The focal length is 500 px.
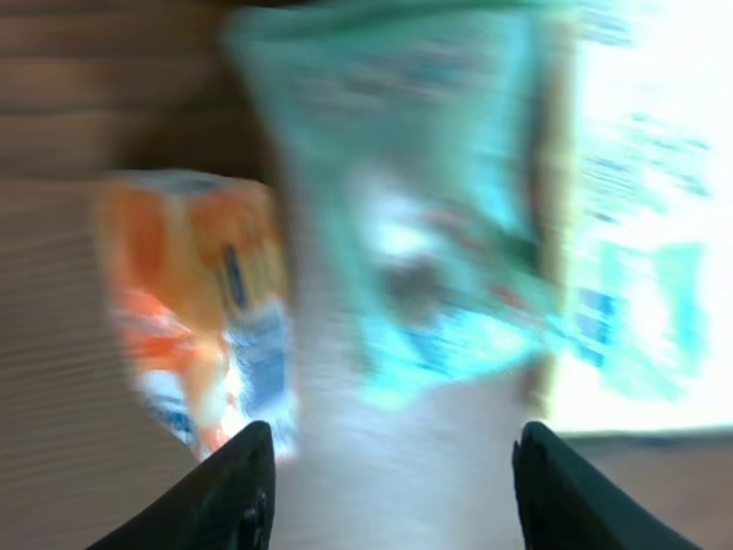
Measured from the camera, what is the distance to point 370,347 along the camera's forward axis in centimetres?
13.5

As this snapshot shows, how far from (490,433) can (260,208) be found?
12.6cm

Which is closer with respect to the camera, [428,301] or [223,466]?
[223,466]

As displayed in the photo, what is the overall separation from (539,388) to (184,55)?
0.150 meters

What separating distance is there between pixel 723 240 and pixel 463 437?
0.366 feet

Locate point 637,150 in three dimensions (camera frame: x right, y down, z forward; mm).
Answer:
(66, -30, 116)

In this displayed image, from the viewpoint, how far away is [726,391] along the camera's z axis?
14.4cm

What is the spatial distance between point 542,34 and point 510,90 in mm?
14

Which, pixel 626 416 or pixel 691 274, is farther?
pixel 626 416

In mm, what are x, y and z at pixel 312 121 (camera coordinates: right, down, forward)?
(-13, -37, 120)

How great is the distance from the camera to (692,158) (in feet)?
0.384

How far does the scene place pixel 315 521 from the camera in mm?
201

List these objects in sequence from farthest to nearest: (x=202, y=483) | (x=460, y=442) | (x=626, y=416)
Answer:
(x=460, y=442) > (x=626, y=416) > (x=202, y=483)

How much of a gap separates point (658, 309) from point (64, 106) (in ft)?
0.569

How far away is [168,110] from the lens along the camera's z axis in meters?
0.141

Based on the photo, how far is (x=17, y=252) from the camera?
0.153 m

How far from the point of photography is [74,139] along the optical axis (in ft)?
0.467

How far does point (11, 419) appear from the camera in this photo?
175 millimetres

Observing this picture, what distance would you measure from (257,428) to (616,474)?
17.7 cm

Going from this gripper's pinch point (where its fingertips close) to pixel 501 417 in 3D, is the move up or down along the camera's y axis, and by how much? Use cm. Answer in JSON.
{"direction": "down", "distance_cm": 2.1}

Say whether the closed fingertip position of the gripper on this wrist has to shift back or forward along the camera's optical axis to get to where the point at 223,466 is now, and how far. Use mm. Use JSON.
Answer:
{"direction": "back", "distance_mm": 21}

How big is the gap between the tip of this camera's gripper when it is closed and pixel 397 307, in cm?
4.0

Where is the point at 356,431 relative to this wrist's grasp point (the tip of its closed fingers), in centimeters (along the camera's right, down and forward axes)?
(-0.7, 2.5, 9.1)

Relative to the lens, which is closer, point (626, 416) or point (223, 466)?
point (223, 466)

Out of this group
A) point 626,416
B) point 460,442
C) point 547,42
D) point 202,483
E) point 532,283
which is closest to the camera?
point 202,483

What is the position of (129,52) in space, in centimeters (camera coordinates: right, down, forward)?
(-6.3, -6.0, 13.5)

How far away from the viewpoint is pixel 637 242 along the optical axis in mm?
125
